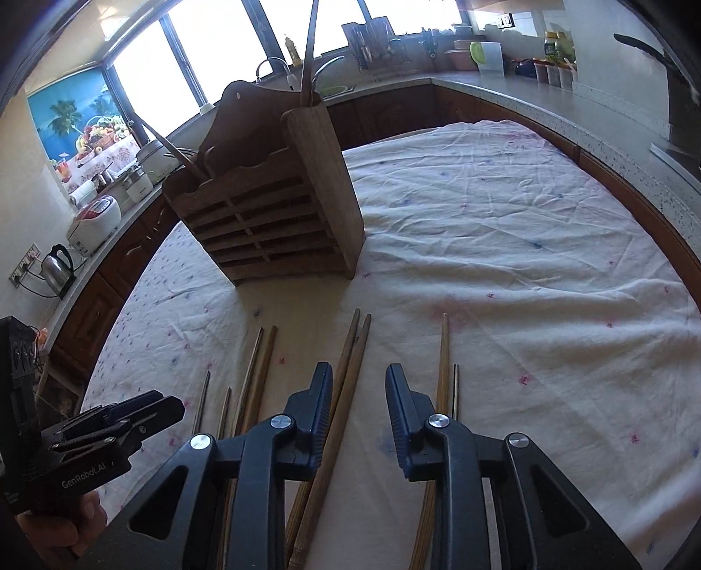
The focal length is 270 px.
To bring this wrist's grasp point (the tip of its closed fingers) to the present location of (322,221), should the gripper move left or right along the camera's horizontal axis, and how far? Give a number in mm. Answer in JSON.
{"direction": "left", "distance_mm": 25}

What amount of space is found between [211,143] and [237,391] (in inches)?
8.88

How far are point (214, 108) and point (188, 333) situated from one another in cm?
193.1

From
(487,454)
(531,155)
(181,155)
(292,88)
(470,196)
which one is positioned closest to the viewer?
(487,454)

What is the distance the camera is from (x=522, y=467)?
53 mm

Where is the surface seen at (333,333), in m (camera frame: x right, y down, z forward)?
(-0.016, 0.023, 0.191)

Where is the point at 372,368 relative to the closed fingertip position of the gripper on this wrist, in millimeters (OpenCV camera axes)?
(9, 5, 36)

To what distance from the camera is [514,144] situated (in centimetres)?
30.9

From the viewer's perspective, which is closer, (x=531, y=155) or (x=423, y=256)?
(x=423, y=256)

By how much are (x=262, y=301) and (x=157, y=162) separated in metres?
1.832

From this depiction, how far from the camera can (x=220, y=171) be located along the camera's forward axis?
165 millimetres

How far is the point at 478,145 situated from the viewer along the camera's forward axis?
0.329m

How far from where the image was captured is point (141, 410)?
119mm

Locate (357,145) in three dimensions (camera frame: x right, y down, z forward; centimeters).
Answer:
(0.4, -71.8, 110.1)

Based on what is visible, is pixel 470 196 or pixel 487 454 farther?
pixel 470 196

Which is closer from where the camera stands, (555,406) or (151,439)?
(555,406)

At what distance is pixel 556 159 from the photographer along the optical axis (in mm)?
259

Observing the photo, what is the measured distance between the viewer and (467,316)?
16.6cm

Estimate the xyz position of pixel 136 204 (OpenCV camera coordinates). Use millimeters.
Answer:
(-1328, -584, 1143)

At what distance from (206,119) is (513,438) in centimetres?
216.9

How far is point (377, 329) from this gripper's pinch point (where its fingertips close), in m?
0.057

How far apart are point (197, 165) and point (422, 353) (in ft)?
0.842

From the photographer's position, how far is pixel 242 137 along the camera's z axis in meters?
0.191

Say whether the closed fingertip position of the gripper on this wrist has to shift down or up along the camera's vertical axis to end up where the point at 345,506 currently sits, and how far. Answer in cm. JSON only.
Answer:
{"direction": "down", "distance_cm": 7.3}

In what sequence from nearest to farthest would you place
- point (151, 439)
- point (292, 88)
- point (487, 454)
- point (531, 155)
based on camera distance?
point (487, 454), point (151, 439), point (531, 155), point (292, 88)

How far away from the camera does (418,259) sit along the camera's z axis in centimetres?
21.2

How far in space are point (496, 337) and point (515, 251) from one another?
82 millimetres
